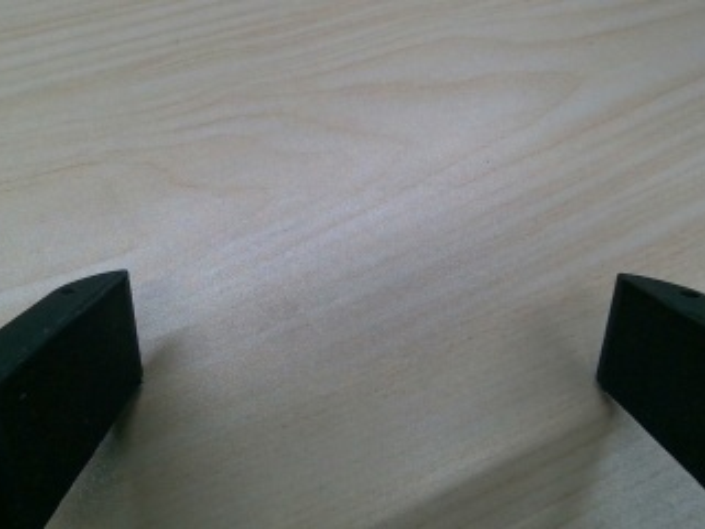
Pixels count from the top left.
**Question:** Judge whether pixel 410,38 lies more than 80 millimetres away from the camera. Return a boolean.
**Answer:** True

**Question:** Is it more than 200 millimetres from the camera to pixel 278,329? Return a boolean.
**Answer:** False

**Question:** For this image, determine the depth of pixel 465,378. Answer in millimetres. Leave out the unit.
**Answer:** 106

